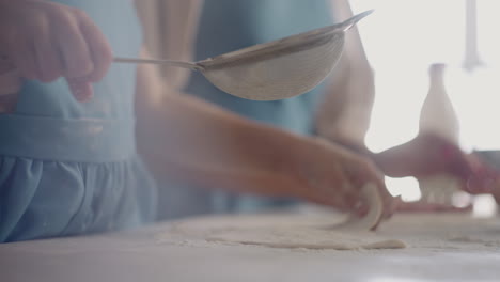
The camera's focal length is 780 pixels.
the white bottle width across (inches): 3
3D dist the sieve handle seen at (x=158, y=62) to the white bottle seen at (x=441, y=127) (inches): 34
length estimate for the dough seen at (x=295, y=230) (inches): 11
